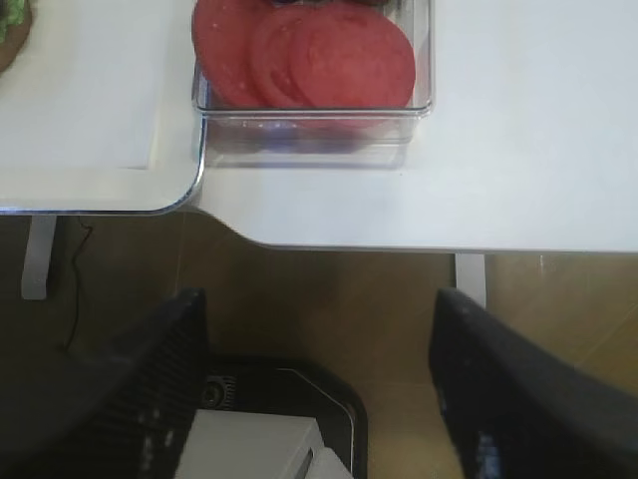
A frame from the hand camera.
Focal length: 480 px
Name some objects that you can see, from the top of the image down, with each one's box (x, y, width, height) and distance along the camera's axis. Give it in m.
red tomato slice: [192, 0, 82, 108]; 0.275 m
clear plastic container: [193, 0, 241, 168]; 0.303 m
white tray: [0, 0, 203, 214]; 0.326 m
red tomato slice: [290, 2, 126, 106]; 0.292 m
red tomato slice: [250, 5, 66, 103]; 0.286 m

